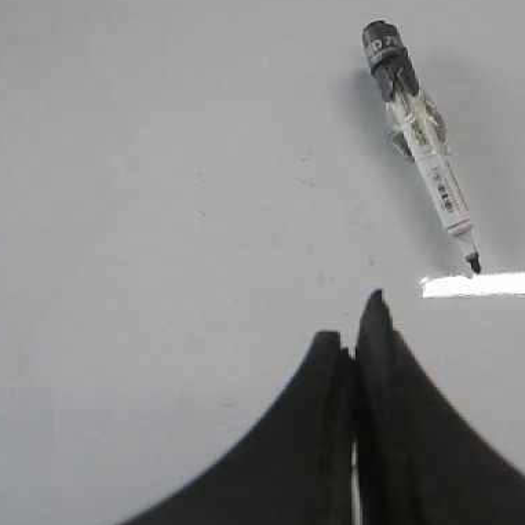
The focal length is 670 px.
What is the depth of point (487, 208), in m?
0.36
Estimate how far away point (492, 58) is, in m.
0.37
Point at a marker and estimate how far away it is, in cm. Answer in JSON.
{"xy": [419, 137], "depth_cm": 33.7}
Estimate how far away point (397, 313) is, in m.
0.35
